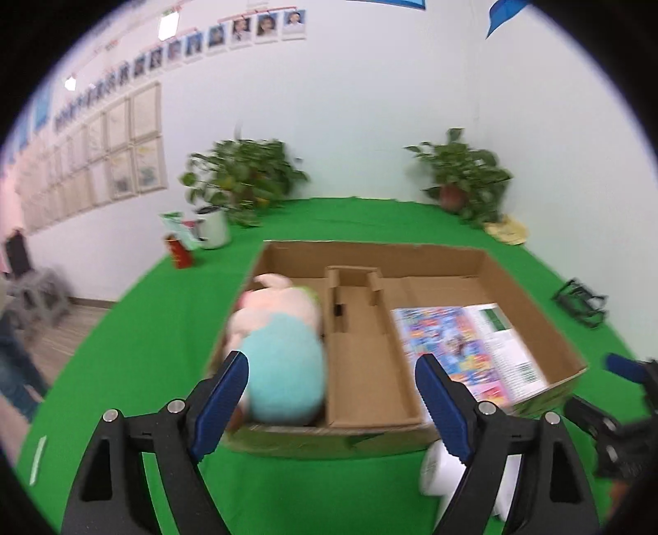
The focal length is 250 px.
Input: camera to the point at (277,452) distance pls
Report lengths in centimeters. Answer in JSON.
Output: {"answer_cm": 21.7}
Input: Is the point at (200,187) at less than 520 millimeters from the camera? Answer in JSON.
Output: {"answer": false}
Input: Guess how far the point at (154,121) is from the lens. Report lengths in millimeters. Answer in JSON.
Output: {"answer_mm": 1103}
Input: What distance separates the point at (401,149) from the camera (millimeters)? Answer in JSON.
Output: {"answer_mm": 1181}
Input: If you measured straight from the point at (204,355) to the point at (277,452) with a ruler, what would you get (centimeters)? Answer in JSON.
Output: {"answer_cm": 20.9}
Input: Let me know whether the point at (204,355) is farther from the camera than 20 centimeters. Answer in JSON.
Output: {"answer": true}
